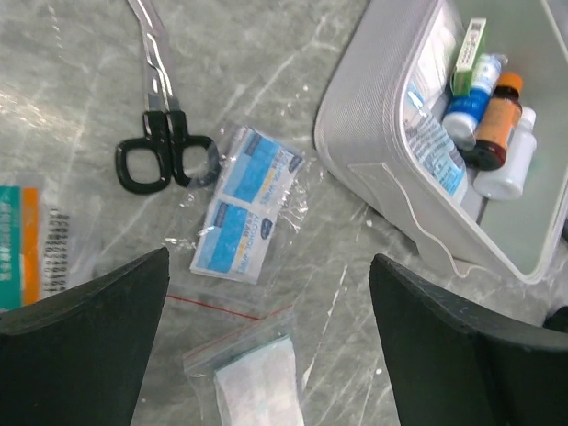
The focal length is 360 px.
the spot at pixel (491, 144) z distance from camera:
13.3 in
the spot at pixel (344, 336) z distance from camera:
12.2 in
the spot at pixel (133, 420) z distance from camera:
8.5 in
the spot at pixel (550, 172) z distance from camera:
14.5 in
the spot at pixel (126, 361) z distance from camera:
4.3 in
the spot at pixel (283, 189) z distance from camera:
9.8 in
